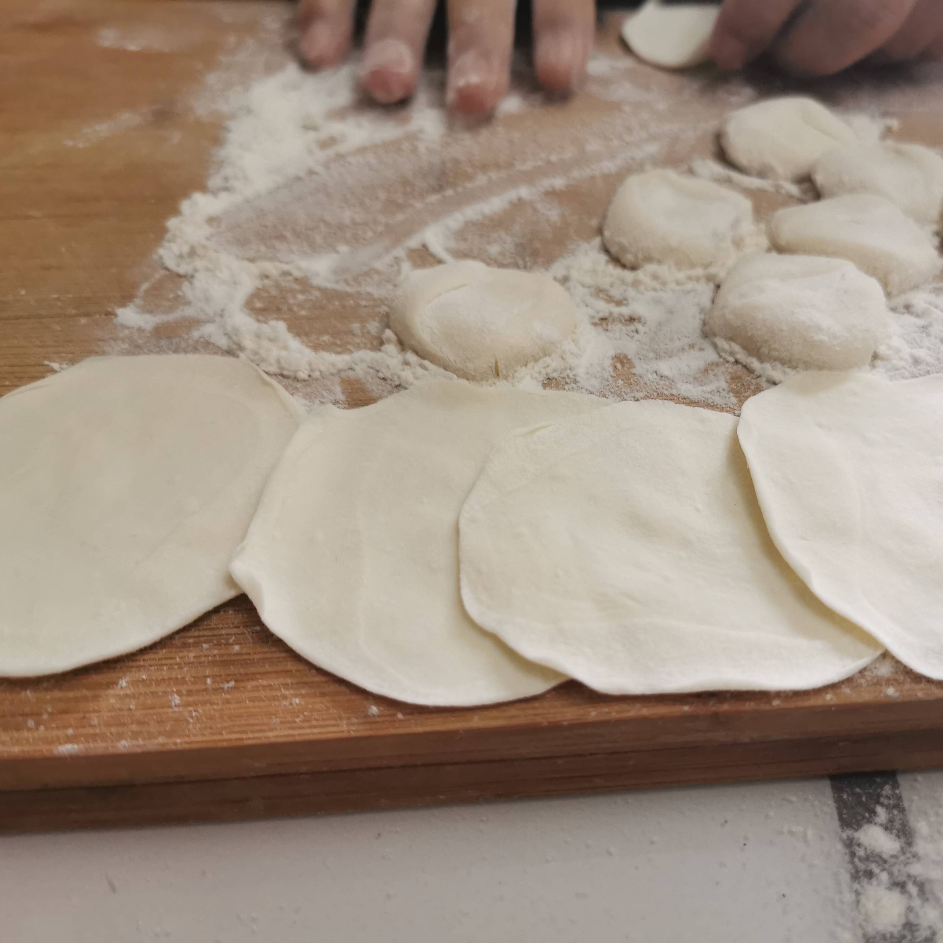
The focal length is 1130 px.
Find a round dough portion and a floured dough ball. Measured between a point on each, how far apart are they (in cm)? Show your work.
Round dough portion: at (641, 560), depth ~ 23.5 cm
Floured dough ball: at (801, 311), depth ~ 27.5 cm
Gap in the image plane ~ 7.1 cm
Depth gap = 27.5 - 23.5 = 4.0 cm
Total distance = sqrt(gap in the image plane**2 + depth gap**2) = sqrt(7.1**2 + 4.0**2) = 8.1 cm
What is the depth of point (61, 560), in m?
0.238
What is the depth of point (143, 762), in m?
0.220
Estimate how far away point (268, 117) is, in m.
0.361
